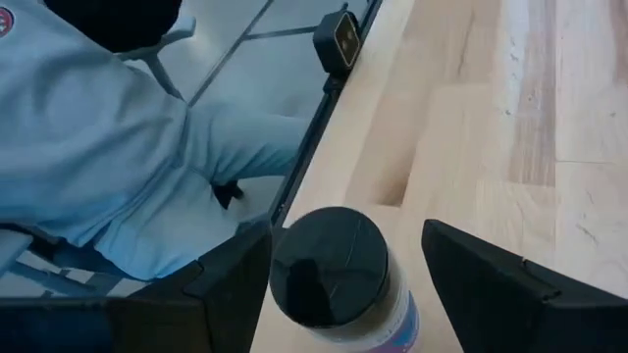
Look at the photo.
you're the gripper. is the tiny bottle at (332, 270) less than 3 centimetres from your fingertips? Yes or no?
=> Yes.
